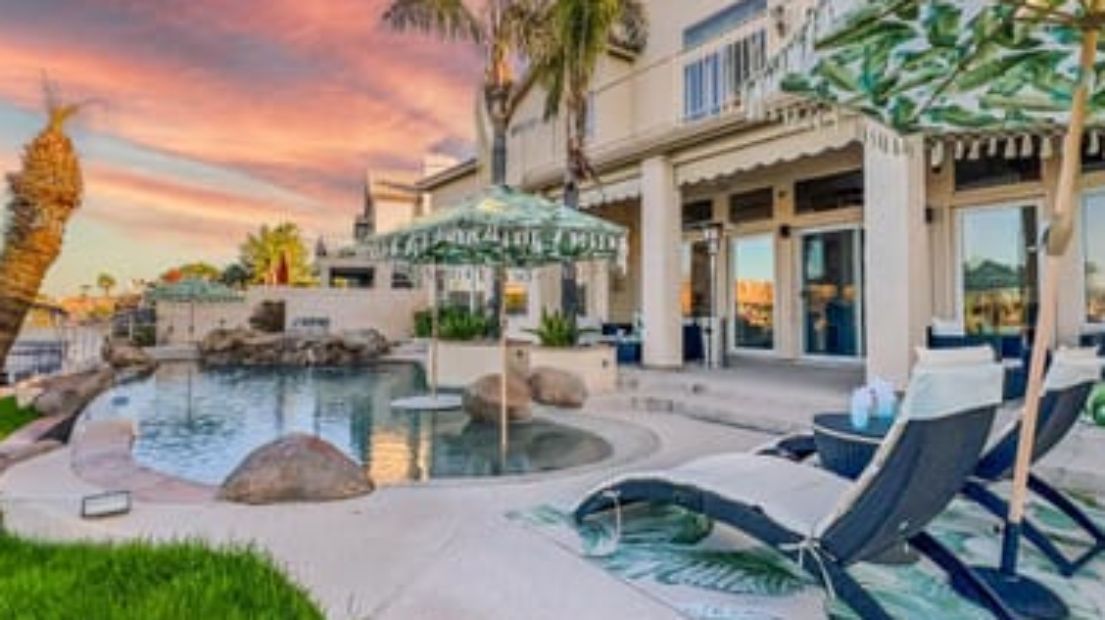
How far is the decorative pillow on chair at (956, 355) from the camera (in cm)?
298.4
